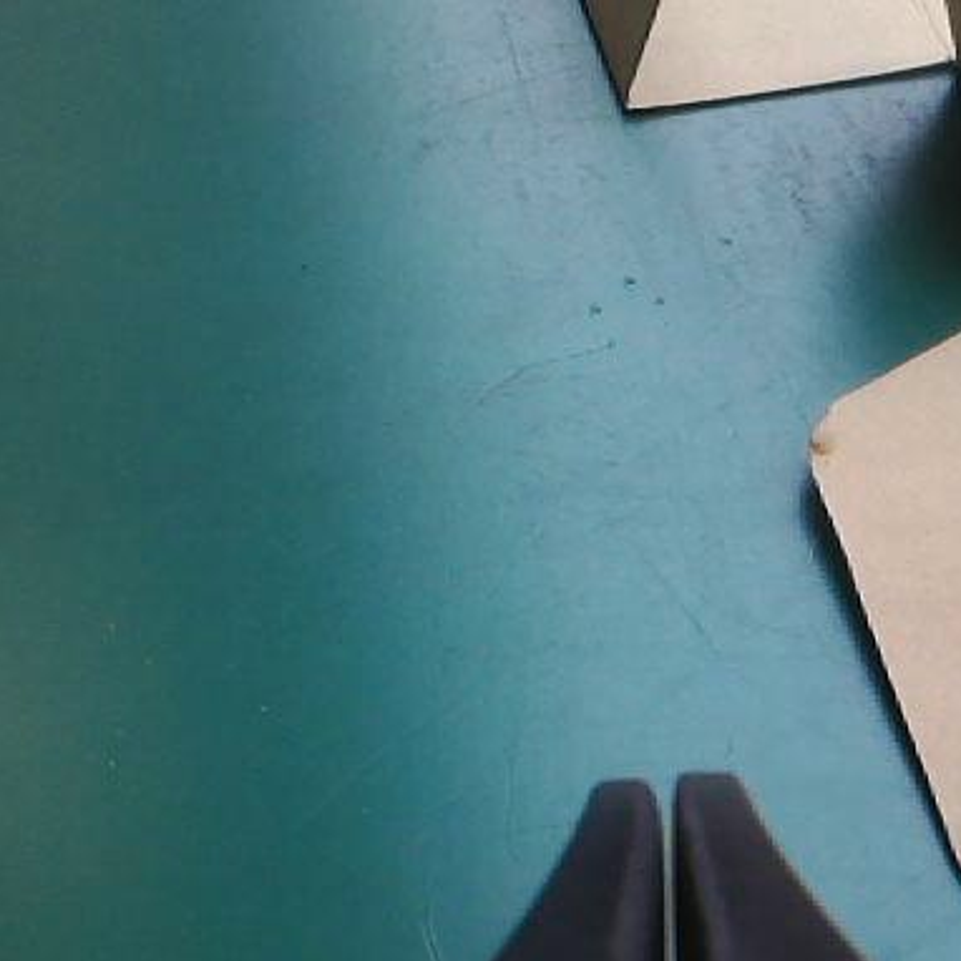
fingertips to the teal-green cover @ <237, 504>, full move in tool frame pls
97 millimetres to the left, 23 millimetres down, 174 millimetres forward.
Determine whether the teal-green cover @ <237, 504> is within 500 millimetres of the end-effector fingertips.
Yep.
